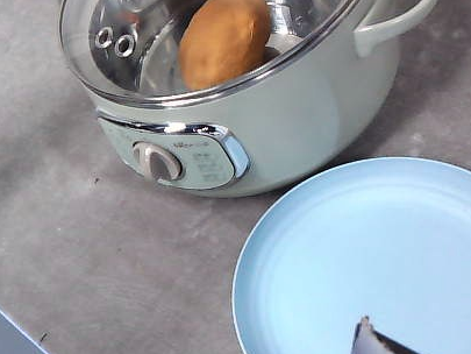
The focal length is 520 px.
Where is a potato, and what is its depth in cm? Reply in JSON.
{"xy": [223, 34], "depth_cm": 39.4}
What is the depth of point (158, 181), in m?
0.409
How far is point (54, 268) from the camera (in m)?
0.489
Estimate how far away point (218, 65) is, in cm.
39.6
